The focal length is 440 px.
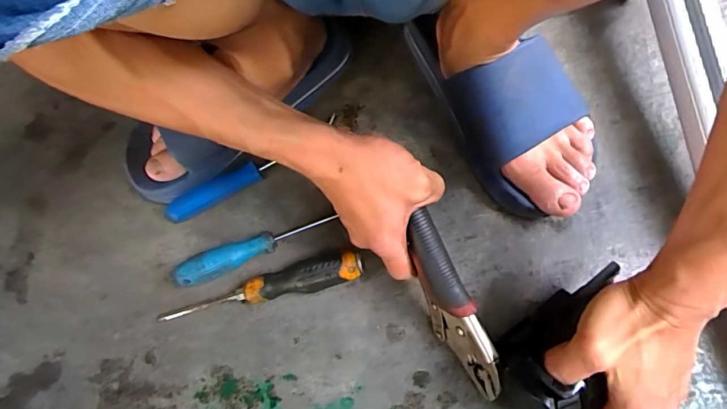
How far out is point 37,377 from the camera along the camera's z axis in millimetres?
428

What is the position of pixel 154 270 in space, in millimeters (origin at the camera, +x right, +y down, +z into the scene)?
(-214, 68, 456)

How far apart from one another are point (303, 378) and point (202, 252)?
0.155 meters

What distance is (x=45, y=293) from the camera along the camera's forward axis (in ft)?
1.461

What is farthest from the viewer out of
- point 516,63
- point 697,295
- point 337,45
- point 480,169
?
point 337,45

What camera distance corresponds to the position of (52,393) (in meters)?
0.418

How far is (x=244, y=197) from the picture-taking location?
1.545 feet

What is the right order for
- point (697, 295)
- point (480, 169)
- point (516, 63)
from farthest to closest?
point (480, 169), point (516, 63), point (697, 295)

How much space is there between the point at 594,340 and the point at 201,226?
37.4 centimetres

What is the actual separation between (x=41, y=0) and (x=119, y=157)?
1.222 ft

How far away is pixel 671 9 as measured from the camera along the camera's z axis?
41.6 cm

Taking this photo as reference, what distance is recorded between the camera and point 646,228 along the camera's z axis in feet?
1.383

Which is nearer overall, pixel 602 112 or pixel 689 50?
pixel 689 50

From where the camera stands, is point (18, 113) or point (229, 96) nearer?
point (229, 96)

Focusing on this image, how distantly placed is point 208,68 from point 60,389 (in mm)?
343

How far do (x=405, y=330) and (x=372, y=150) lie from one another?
17.9cm

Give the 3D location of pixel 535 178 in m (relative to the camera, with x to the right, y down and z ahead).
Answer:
(0.157, -0.024, 0.405)

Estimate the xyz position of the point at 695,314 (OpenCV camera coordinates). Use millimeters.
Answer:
(208, 69, 278)

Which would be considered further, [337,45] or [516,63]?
[337,45]

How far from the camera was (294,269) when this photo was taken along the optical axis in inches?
16.95

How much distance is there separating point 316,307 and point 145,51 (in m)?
0.258

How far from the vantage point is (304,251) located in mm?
448

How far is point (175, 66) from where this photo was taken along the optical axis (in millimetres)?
294
